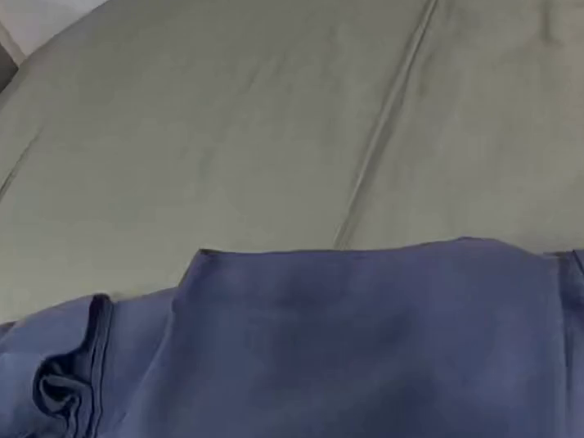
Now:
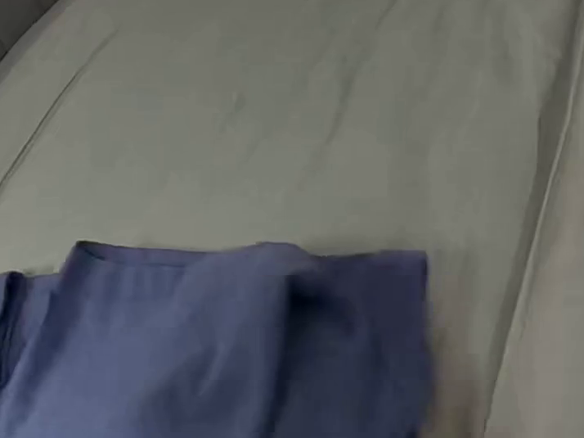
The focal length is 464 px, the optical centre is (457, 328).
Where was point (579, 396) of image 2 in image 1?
hidden
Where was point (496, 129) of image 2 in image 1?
[312, 194]
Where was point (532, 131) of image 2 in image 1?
[342, 191]
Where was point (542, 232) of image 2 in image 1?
hidden
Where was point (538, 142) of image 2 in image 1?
[346, 201]
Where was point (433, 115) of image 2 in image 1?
[264, 189]
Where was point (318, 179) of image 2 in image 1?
[173, 261]
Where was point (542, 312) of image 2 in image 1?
hidden
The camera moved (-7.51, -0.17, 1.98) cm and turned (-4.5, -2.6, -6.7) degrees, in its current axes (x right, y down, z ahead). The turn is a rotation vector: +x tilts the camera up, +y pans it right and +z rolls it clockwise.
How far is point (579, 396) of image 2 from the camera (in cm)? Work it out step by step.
Same point in image 1: hidden, so can't triangulate
Estimated depth ~ 15.8 cm
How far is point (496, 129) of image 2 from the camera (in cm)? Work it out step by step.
Same point in image 1: (312, 194)
Lens distortion: too large to triangulate
Estimated depth ~ 20.8 cm
